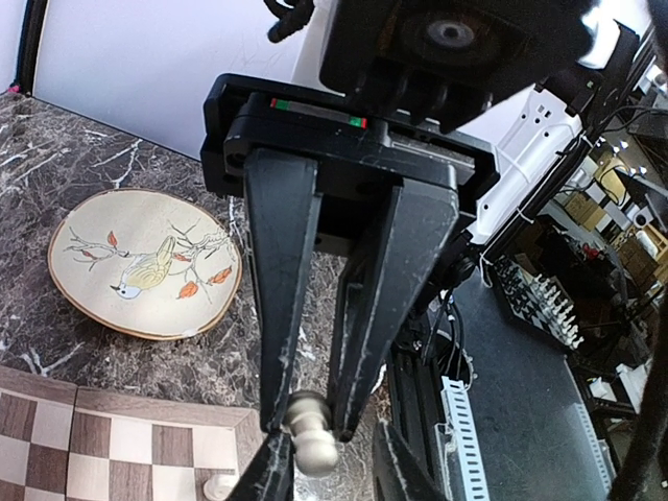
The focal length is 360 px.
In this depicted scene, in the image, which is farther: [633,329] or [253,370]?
[633,329]

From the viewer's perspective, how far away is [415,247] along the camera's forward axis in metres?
0.10

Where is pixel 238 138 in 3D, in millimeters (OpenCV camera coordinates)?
(-24, -31, 94)

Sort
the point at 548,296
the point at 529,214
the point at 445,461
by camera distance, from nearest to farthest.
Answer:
the point at 445,461 → the point at 529,214 → the point at 548,296

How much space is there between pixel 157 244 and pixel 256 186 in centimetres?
30.8

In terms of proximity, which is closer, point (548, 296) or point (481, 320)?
point (481, 320)

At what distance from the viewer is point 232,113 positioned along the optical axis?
0.11 m

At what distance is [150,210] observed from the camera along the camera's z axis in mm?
377

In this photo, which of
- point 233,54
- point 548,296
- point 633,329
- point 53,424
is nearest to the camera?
point 53,424

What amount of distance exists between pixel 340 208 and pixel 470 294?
56.7 centimetres

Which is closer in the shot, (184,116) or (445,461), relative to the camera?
(445,461)

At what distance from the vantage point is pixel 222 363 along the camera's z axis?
12.15 inches

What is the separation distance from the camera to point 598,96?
0.27 metres

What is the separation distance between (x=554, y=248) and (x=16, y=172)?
393.8 centimetres

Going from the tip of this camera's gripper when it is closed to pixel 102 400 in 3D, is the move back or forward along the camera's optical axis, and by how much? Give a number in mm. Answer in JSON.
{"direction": "forward", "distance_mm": 113}

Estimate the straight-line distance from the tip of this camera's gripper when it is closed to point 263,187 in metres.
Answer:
0.07

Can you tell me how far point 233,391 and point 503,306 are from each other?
0.56 m

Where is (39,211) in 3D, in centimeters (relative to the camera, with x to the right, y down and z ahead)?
(-31.8, -4.5, 30.9)

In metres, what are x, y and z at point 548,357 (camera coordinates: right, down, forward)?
(0.449, 0.212, 0.603)

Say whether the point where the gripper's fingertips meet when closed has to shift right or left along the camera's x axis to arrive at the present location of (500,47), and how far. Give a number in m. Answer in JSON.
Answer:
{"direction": "right", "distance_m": 0.026}

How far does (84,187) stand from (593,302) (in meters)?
3.50

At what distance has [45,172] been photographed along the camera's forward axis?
0.35 m

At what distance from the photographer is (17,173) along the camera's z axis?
0.32 m

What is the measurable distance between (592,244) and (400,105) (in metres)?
4.47

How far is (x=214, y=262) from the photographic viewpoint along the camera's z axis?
0.38 metres

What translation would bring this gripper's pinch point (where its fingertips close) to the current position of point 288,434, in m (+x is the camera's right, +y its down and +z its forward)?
(-0.012, -0.004, -0.004)

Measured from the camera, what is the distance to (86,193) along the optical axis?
0.36 metres
